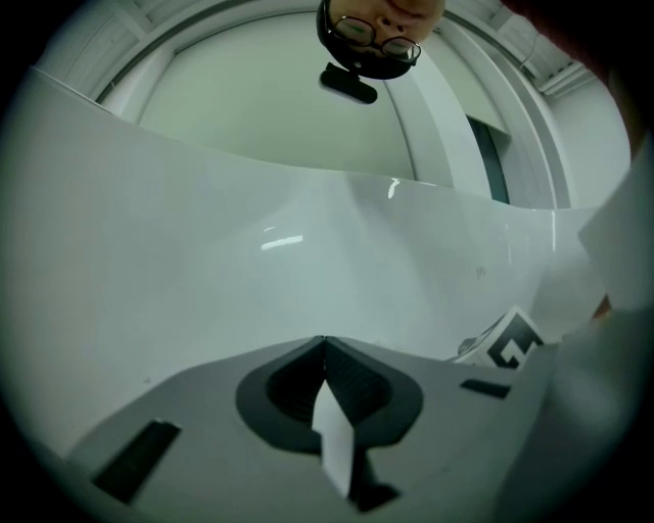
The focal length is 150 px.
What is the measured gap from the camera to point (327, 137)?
1.619 ft

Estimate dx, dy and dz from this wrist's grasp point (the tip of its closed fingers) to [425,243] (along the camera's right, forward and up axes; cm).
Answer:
(15.5, 12.6, 8.0)

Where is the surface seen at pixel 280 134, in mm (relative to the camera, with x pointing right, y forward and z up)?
(-185, 476, 474)

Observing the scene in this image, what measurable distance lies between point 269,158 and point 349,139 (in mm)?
313

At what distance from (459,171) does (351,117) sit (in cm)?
46.3

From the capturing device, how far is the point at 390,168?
531mm

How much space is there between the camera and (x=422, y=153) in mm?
499

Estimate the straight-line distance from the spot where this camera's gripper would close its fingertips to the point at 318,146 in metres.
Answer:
0.606

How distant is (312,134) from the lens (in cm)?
48.7

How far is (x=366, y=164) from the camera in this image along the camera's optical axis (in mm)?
517

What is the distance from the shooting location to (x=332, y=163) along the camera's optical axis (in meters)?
0.502

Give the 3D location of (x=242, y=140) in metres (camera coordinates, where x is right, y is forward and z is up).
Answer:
(-0.336, 0.464, 0.463)

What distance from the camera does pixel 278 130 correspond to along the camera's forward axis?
1.556 feet

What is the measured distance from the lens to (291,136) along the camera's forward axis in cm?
48.0

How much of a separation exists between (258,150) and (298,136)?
0.529 ft

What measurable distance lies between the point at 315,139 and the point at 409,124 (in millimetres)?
436

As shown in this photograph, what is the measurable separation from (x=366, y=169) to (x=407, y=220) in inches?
15.52

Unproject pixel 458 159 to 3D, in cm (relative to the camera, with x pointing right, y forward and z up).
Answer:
(43.4, 37.4, 33.6)

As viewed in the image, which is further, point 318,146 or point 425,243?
point 318,146

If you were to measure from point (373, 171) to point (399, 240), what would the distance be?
418 millimetres

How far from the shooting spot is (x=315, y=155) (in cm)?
49.3
